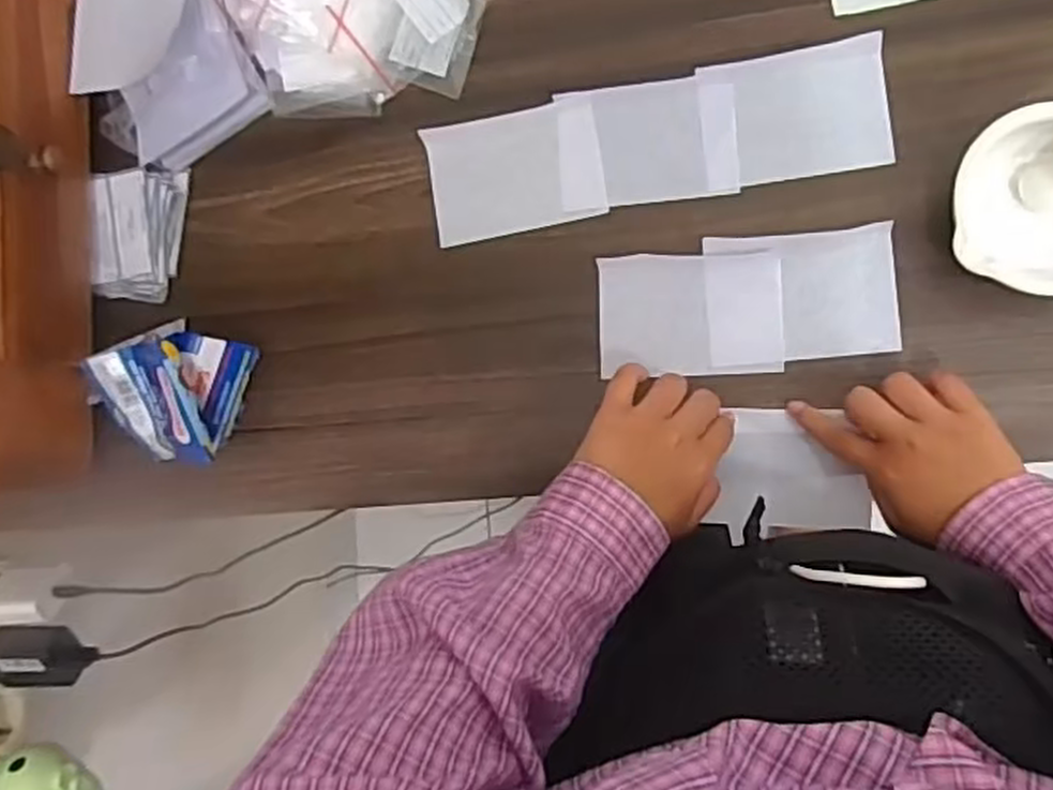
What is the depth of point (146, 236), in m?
0.56
